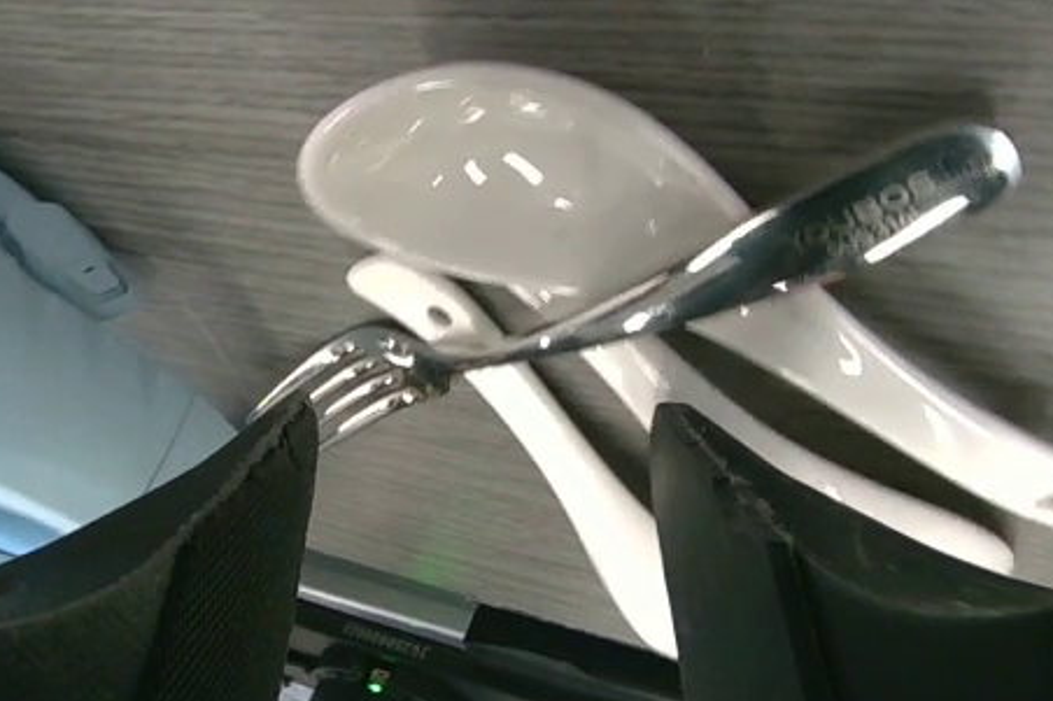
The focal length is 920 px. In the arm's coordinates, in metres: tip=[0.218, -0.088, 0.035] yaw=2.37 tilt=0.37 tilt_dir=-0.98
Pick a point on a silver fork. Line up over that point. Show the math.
Silver fork: pixel (373, 373)
Spot straight below the gripper: (518, 354)
Offset right in the picture ~ -0.037 m
Offset up in the picture ~ -0.033 m
Picture right, in the arm's axes = (cos(yaw), sin(yaw)) = (cos(2.37), sin(2.37)) = (-0.717, 0.697)
Picture up, in the arm's axes = (-sin(yaw), cos(yaw)) = (-0.697, -0.717)
Move = offset right * picture right + offset up * picture up = -0.037 * (-0.717, 0.697) + (-0.033) * (-0.697, -0.717) = (0.050, -0.002) m
Target = tip + move = (0.218, -0.088) + (0.050, -0.002) = (0.268, -0.090) m
Length of the move = sqrt(0.050**2 + (-0.002)**2) = 0.050 m
Lined up before moving (within 0.02 m)? 0.050 >= 0.02, so no
